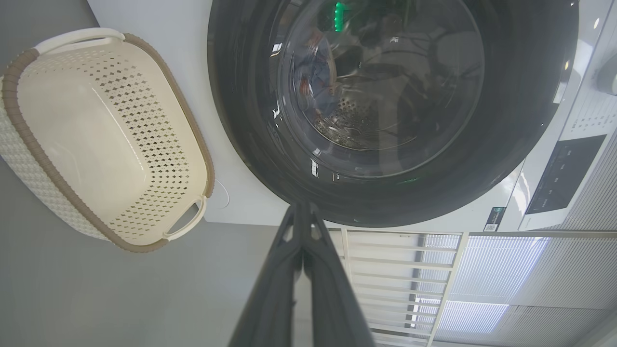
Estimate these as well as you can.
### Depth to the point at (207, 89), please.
381 mm

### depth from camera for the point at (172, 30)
325 mm

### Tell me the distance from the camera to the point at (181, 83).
370 mm

